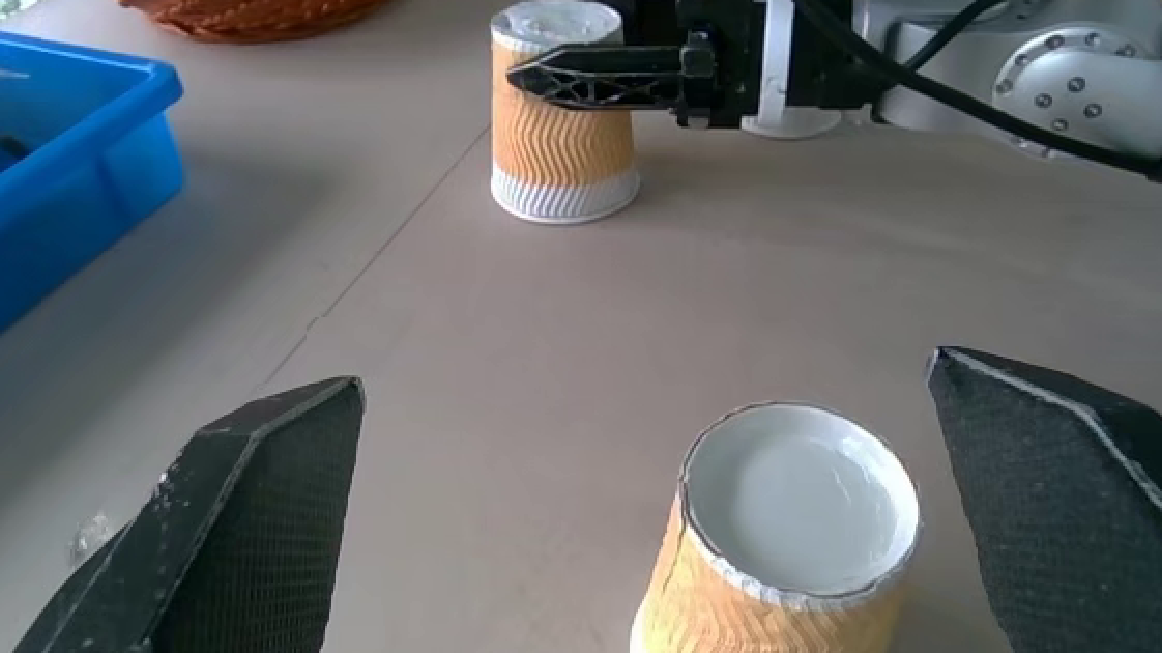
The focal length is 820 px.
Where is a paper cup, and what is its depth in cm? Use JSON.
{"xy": [763, 629], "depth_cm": 18.1}
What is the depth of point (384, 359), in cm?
33.0
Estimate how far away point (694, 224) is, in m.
0.380
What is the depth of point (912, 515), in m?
0.180
